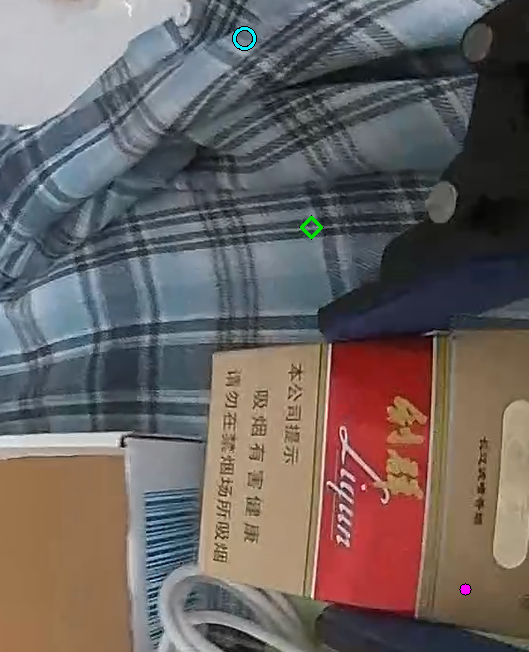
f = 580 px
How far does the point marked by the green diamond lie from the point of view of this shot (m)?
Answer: Around 0.187m.
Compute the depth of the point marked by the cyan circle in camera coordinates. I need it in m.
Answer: Around 0.163m.
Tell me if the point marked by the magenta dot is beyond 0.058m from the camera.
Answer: Yes.
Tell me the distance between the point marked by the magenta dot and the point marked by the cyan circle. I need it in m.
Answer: Around 0.158m.
